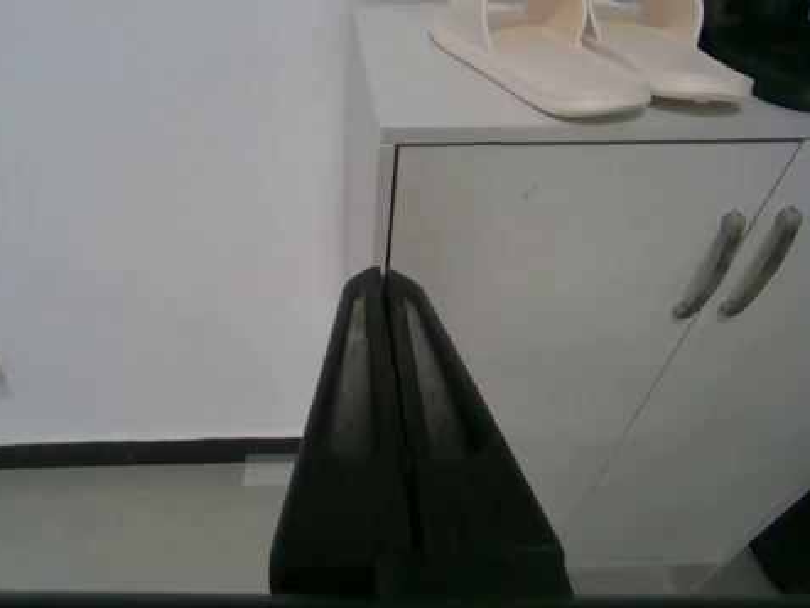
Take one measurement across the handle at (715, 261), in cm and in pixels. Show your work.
True size ~ 7.2 cm
Opposite edges: (684, 318), (741, 214)
Size in the image = sqrt((741 - 684)**2 + (318 - 214)**2) = 119 px
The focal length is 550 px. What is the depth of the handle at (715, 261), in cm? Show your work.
Distance from the camera = focal length * true size / size in the image = 550 * 7.2 / 119 = 33.3 cm
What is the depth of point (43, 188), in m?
0.528
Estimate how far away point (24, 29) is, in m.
0.443
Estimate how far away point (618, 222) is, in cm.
30.6
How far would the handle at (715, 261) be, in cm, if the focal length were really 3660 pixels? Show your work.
Distance from the camera = focal length * true size / size in the image = 3660 * 7.2 / 119 = 221.4 cm
